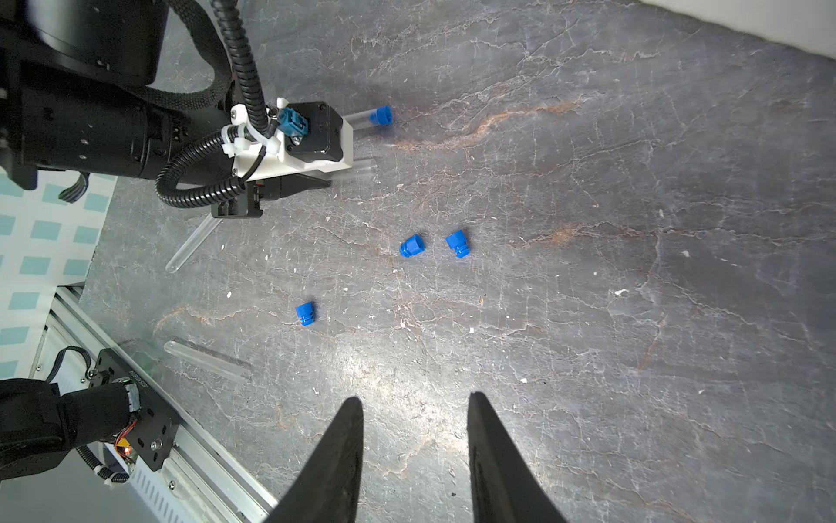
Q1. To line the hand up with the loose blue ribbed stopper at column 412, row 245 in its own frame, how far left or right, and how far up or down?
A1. left: 0.2 centimetres, down: 2.5 centimetres

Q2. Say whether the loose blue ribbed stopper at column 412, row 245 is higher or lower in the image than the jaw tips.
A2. higher

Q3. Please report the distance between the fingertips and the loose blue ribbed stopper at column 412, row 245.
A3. 18.2 centimetres

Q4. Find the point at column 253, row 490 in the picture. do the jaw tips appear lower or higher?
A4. higher

